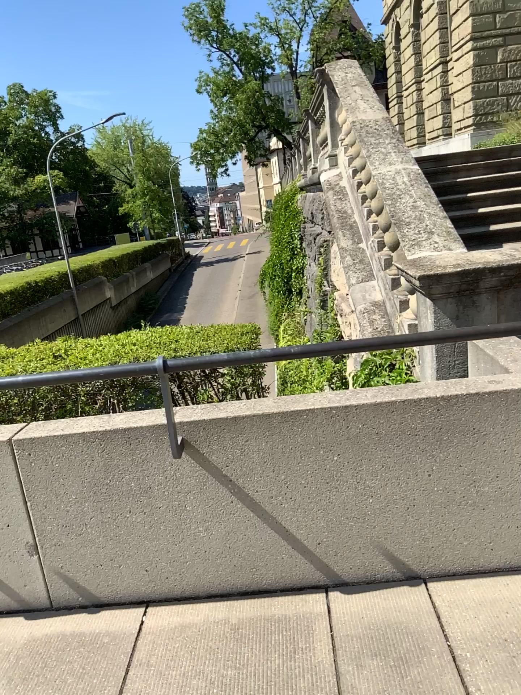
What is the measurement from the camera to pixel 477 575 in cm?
232

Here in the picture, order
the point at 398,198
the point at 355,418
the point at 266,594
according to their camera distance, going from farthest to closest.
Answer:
the point at 398,198, the point at 266,594, the point at 355,418

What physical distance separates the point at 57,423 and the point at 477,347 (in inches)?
70.9

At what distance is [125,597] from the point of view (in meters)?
2.41

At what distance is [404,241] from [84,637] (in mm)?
2661

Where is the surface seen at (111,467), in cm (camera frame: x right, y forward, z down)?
(-58, 226, 50)

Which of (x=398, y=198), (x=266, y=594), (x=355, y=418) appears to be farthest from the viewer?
(x=398, y=198)

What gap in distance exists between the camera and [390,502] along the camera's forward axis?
7.51 feet

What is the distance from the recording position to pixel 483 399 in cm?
219

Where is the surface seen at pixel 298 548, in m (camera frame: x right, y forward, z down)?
(0.16, 2.34, 0.85)

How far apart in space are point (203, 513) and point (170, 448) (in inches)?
12.0

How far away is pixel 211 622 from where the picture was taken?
87.4 inches

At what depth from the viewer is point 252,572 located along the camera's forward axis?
2.37 m

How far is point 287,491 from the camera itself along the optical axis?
2.28m

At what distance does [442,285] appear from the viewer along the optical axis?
2.95 m

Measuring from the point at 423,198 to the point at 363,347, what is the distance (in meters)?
2.15

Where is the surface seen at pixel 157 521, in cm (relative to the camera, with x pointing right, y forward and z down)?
(-41, 232, 73)

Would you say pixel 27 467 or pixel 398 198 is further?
pixel 398 198

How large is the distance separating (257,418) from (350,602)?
0.80 m

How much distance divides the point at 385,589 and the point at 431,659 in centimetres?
37

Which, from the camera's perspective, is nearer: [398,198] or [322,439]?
[322,439]

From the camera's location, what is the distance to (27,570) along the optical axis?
2.38 metres
